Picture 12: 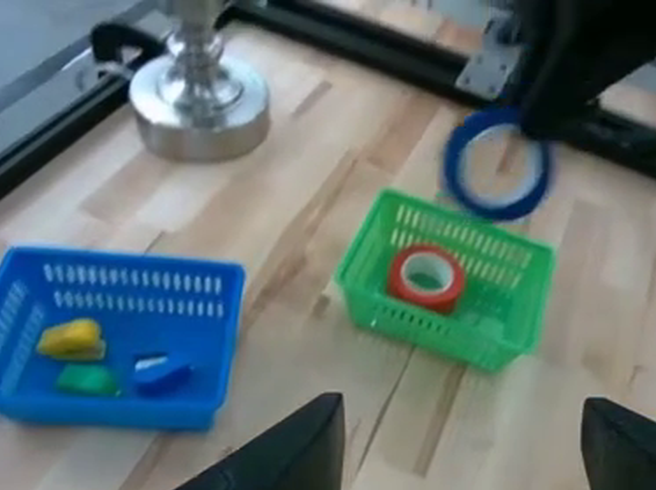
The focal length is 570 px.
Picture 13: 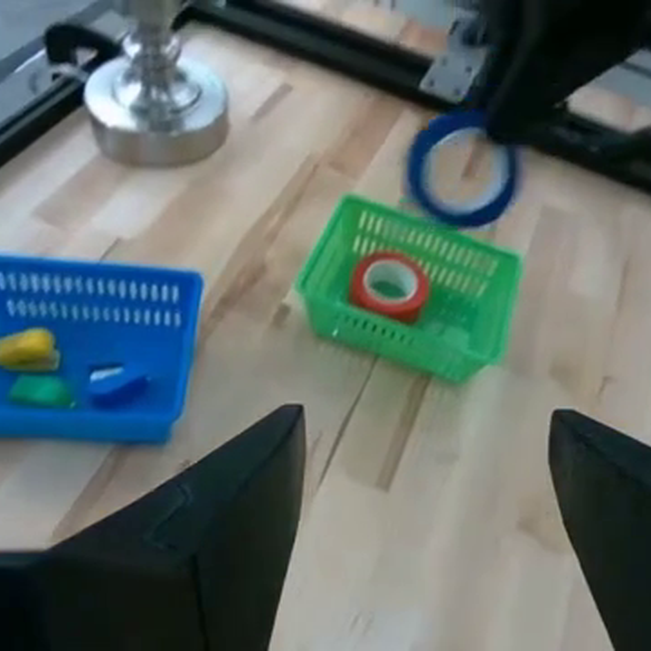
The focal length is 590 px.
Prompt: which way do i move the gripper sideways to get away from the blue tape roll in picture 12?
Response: Left

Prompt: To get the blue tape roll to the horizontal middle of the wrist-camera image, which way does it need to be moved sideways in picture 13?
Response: Left

